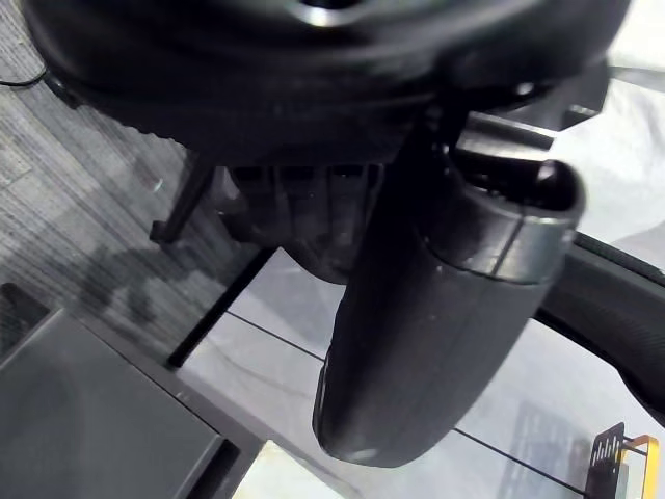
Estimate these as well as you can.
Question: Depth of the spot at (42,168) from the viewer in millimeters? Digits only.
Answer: 576

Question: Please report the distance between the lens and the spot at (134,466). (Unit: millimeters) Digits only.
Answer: 274

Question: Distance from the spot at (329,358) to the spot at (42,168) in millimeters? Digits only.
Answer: 771

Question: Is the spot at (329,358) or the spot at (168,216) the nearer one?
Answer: spot at (329,358)

